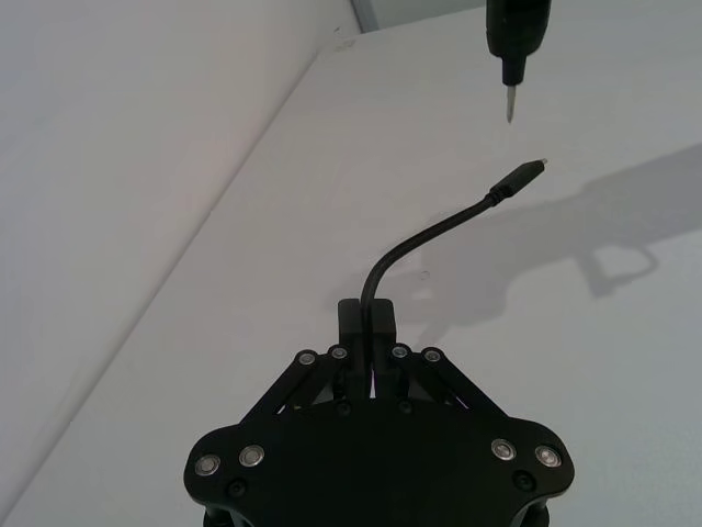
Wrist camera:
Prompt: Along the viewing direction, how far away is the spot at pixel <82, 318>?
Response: 15.5 inches

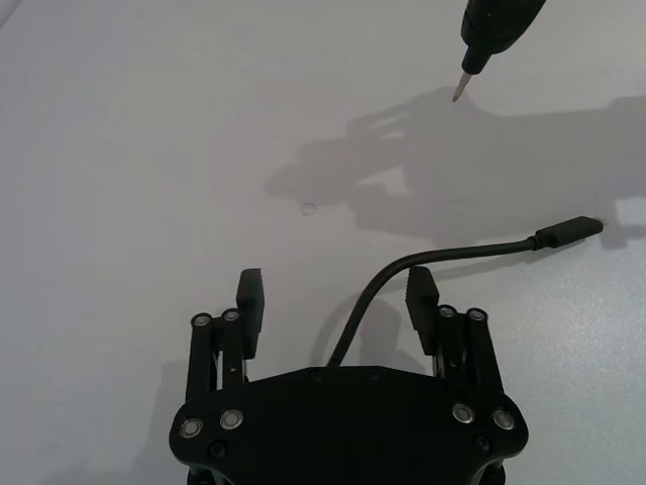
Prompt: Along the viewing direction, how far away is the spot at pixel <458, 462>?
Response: 3.6 inches

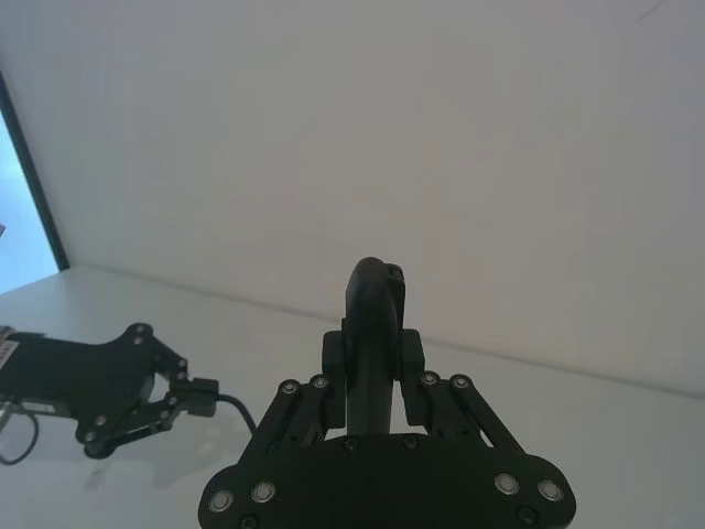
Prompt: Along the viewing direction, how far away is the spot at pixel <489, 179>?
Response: 18.5 inches

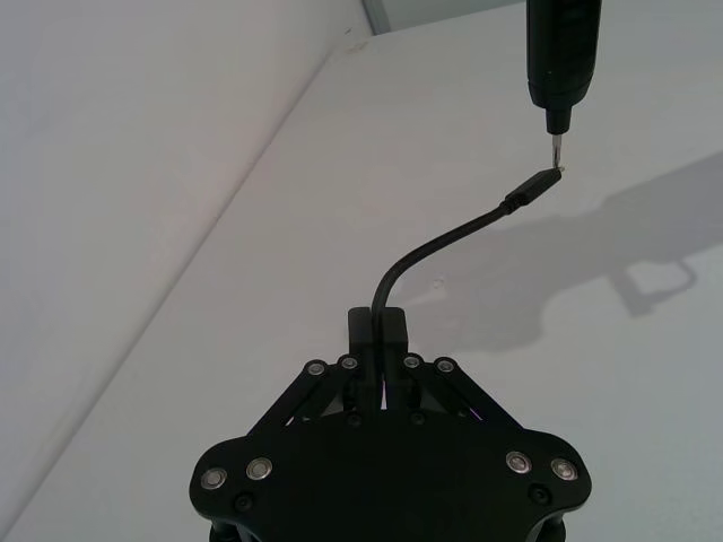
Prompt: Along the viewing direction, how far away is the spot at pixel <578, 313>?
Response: 10.9 inches

